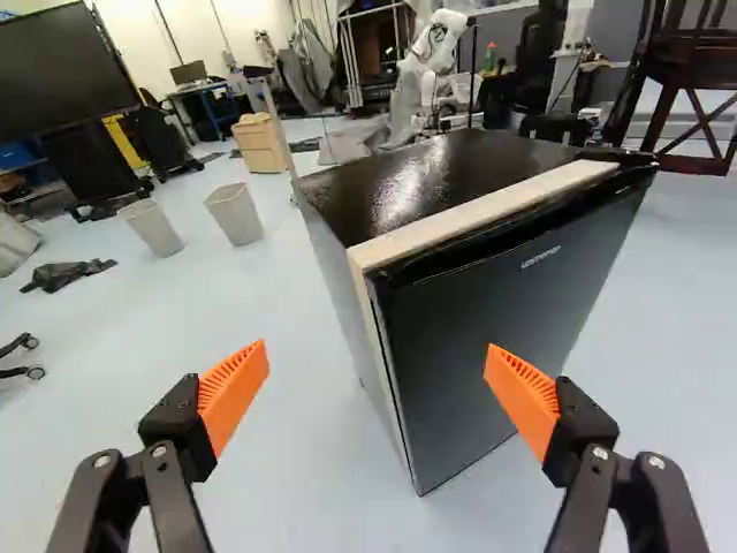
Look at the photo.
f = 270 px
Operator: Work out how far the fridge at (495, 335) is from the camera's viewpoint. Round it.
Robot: Approximately 44cm.
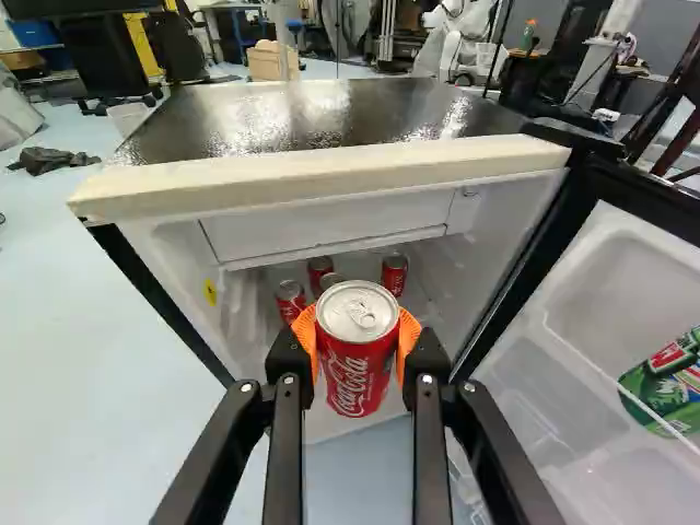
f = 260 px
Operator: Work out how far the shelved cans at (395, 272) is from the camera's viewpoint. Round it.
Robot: Approximately 57cm.
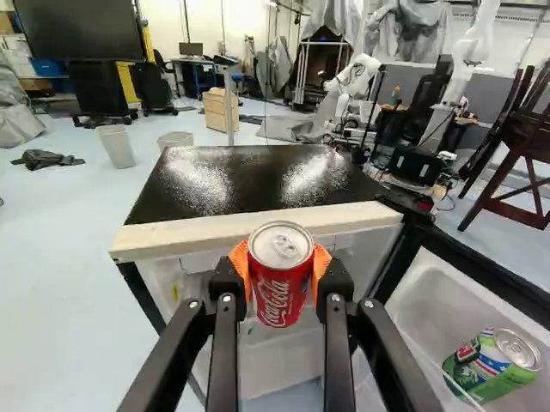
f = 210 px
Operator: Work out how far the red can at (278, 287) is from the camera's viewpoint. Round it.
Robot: Approximately 16cm.
